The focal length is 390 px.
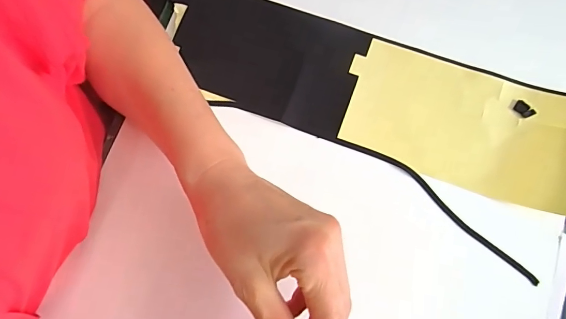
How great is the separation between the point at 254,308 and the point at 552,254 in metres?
0.246

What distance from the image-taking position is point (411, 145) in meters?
0.331

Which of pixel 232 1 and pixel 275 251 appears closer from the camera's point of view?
pixel 275 251

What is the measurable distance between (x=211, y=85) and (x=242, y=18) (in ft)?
0.240

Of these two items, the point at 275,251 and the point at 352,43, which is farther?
the point at 352,43

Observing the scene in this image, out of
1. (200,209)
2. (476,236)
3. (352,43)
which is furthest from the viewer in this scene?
(352,43)

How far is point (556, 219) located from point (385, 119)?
0.157 meters

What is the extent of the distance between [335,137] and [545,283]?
19.8 centimetres

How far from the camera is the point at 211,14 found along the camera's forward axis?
0.359 meters

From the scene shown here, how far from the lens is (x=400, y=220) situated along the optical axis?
1.086ft

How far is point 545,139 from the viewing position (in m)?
0.326

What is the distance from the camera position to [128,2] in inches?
12.25

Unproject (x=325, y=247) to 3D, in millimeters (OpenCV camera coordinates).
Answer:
(23, 47, 212)

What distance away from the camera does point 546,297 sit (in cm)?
30.0

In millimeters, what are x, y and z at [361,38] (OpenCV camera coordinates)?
(72, -110, 355)

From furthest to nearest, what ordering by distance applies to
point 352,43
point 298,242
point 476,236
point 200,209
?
point 352,43, point 476,236, point 200,209, point 298,242

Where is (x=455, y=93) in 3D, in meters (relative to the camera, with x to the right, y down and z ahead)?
(0.152, -0.058, 0.344)

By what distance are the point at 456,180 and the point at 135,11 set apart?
0.966ft

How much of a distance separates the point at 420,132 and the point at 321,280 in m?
0.182

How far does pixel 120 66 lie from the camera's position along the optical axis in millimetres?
281

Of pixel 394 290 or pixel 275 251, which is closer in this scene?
pixel 275 251

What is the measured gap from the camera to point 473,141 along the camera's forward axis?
0.334 m

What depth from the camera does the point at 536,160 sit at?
32.2 centimetres
